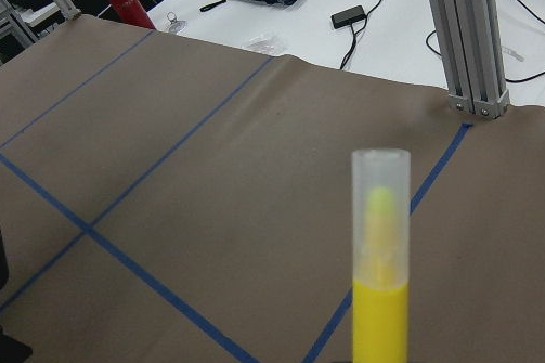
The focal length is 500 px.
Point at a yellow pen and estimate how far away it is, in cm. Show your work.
Position in the image: (380, 169)
Edges: (353, 266), (407, 266)
Apparent span = 407 − 353 = 54 px
Physical span ≈ 1.5 cm
Depth = focal length × physical span / apparent span = 500 × 1.5 / 54 = 13.9 cm
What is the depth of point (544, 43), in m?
0.840
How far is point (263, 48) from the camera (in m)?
1.132
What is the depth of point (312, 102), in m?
0.742
